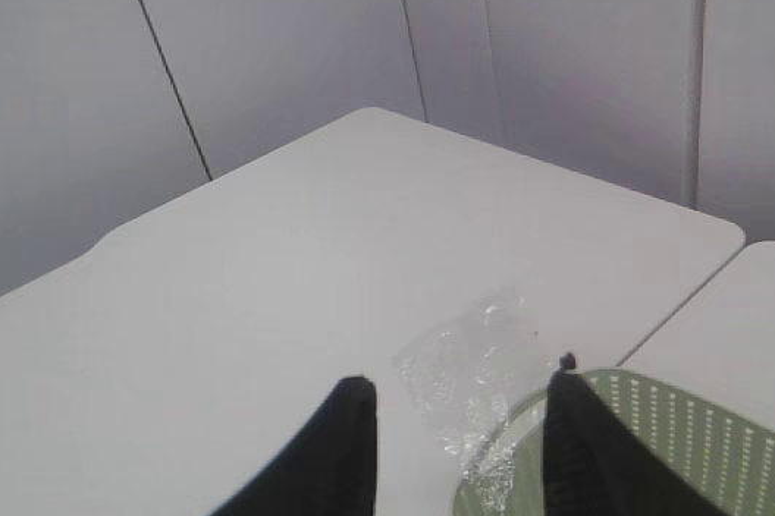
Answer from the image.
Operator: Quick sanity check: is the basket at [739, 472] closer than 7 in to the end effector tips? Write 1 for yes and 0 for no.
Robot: 0
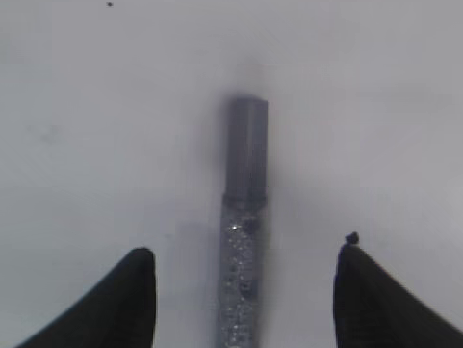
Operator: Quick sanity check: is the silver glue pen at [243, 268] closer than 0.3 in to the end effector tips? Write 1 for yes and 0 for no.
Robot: 0
